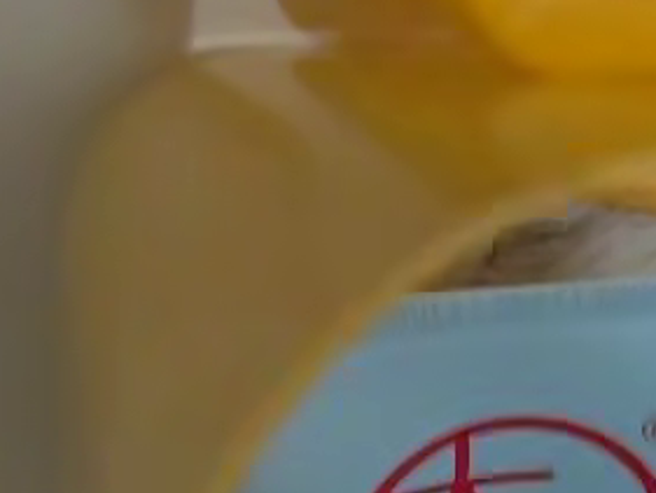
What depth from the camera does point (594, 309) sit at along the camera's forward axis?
0.09 metres

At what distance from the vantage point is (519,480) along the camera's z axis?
0.10 m

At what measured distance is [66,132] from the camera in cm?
15.9

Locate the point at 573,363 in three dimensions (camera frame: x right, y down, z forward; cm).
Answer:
(2.5, 1.2, 9.2)

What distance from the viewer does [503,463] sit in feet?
0.33

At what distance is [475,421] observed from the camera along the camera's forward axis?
0.10 metres

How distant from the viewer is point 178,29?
0.16 m

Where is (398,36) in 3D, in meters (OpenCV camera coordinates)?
(0.013, -0.038, 0.166)

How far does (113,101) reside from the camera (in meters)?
0.16

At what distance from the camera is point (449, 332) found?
0.09 m

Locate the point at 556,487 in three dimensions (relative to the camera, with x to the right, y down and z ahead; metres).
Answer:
(0.026, 0.028, 0.103)

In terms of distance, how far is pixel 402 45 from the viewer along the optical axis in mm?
166

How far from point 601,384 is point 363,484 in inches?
1.15

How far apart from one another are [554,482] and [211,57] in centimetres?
9.2
